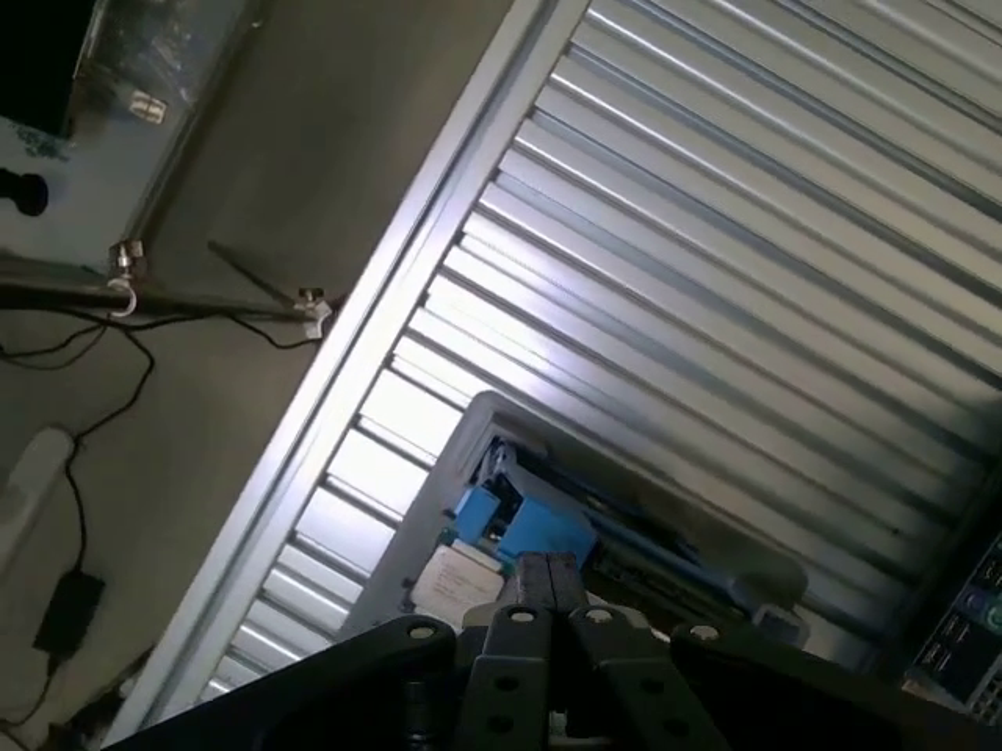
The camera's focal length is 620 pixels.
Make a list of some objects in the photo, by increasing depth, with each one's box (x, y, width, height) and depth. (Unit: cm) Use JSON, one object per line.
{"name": "black electronic device", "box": [111, 554, 891, 197], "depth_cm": 8.9}
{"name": "black electronic device", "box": [875, 466, 127, 258], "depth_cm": 31.8}
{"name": "white power strip", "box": [0, 427, 74, 153], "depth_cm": 120.2}
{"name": "black power adapter", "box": [33, 568, 72, 95], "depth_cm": 122.6}

